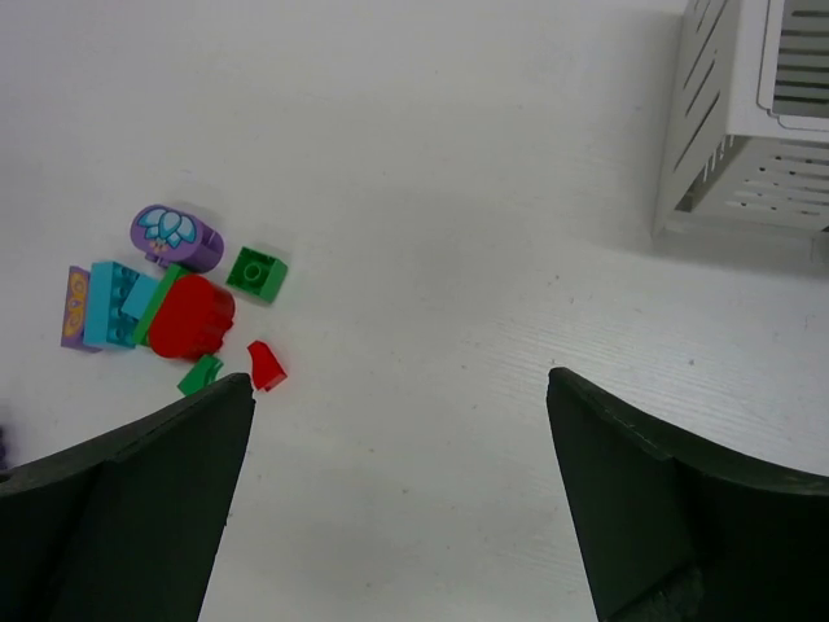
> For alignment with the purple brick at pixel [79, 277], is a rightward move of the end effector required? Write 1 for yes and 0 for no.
0
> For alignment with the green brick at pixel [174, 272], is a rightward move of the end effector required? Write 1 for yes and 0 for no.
0
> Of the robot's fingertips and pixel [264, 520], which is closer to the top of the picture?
the robot's fingertips
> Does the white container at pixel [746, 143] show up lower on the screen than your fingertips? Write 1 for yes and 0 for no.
0
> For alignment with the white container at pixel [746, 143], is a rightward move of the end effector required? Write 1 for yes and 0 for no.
1
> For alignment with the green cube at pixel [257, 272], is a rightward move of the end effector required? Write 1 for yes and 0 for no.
0
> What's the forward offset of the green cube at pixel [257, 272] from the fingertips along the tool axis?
about 7.5 inches
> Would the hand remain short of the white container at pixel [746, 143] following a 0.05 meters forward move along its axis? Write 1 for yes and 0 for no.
1
